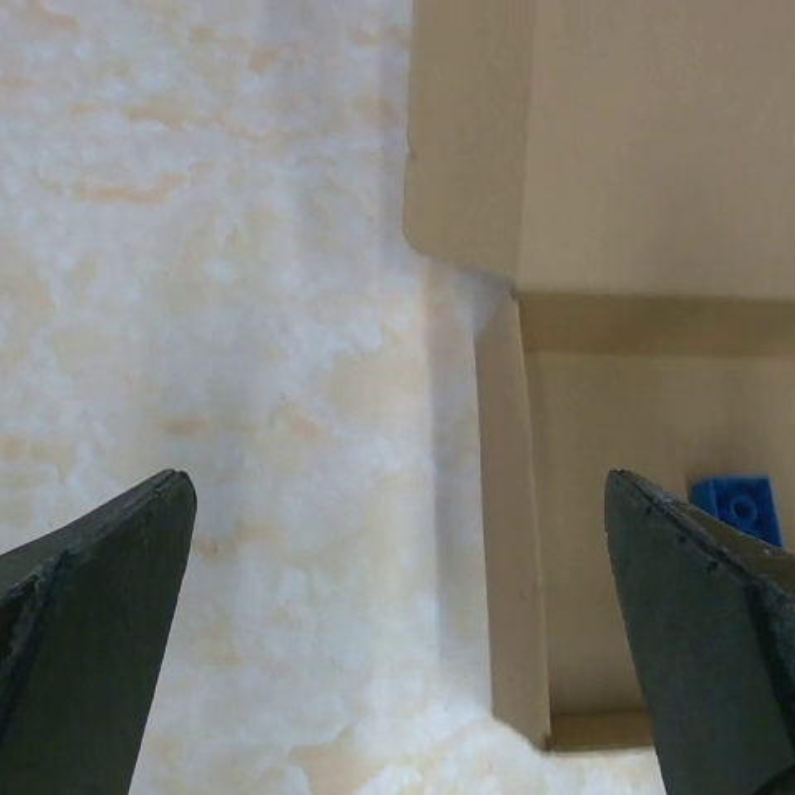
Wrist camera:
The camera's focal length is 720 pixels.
**Moving sideways, through which edge could the small blue block near x=732, y=497 leave the frame after the shorter trip: left or right?
1: right
2: left**
1

**Suppose the picture is shown in a mirror. Does the small blue block near x=732, y=497 then appear on the left?
1: no
2: yes**
2

